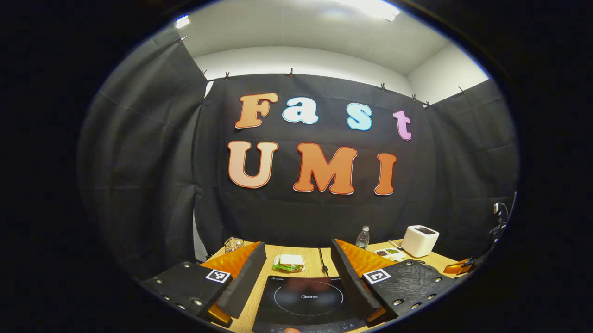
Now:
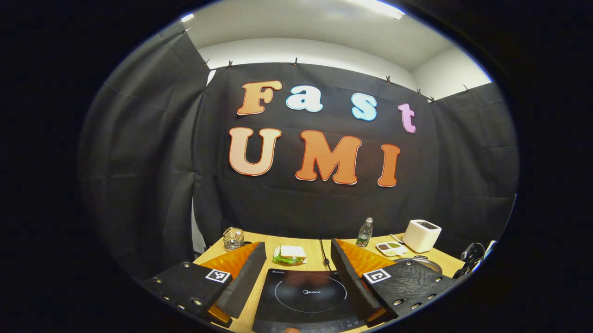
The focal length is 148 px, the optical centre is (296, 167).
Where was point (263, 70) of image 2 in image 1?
[259, 81]
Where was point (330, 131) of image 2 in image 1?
[326, 142]
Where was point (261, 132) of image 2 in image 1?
[259, 145]
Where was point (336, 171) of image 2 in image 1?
[332, 182]
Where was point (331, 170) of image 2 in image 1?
[327, 181]
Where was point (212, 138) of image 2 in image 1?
[211, 151]
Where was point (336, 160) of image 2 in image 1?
[332, 172]
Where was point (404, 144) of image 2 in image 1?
[400, 151]
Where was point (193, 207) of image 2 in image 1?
[195, 218]
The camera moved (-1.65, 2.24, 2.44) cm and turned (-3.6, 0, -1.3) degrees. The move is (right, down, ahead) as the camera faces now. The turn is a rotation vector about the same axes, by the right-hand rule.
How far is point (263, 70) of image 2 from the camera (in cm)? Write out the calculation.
In image 1: (259, 81)
Lens distortion: too large to triangulate
Estimated depth: about 85.3 cm
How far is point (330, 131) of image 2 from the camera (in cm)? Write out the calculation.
In image 1: (326, 142)
Lens distortion: too large to triangulate
Estimated depth: about 83.3 cm
